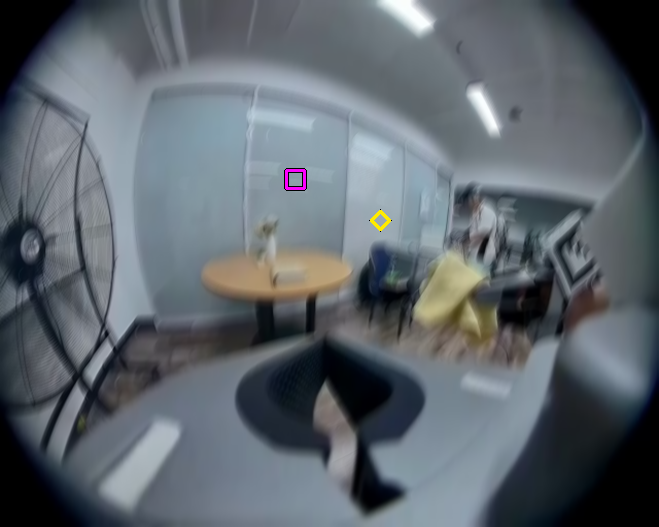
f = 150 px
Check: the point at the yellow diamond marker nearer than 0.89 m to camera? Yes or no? no
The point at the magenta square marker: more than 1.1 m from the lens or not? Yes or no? yes
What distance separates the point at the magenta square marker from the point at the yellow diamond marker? about 1.26 m
